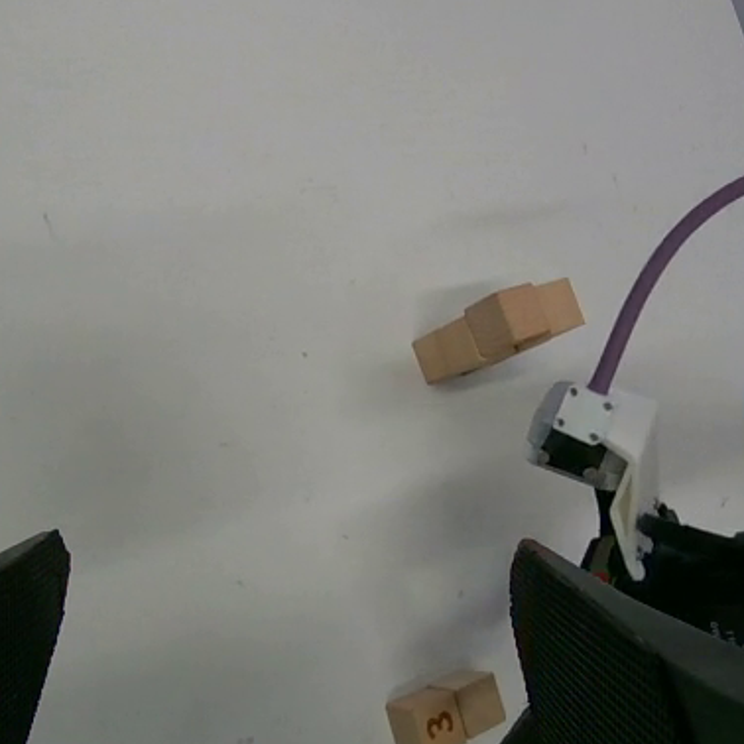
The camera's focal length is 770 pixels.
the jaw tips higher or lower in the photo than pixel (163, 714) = higher
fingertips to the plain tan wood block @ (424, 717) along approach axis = 8.0 centimeters
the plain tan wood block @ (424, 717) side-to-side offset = 6.6 centimeters to the right
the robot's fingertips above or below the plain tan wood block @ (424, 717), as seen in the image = above
